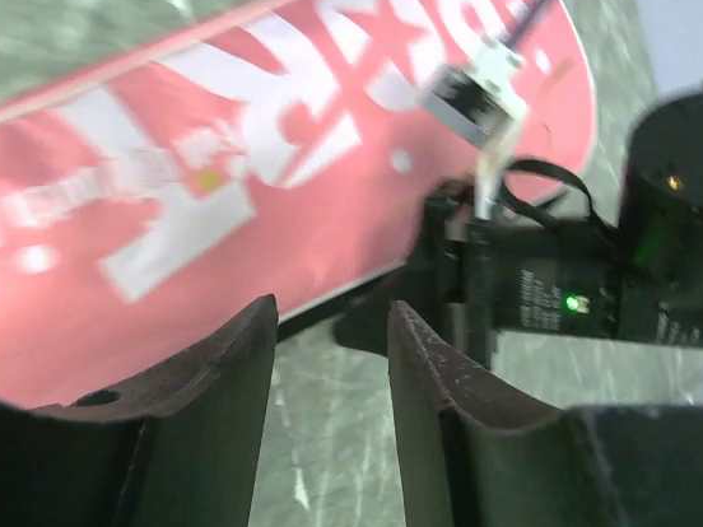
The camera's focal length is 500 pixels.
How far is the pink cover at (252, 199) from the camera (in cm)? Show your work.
True span ≈ 17.4 cm
Opposite edges: (185, 32), (297, 310)
Apparent span = √((297 − 185)² + (310 − 32)²) = 300 px
Depth = focal length × true span / apparent span = 500 × 17.4 / 300 = 29.0 cm
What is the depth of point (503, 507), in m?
0.050
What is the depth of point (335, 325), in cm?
30.8
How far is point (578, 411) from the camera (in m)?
0.035
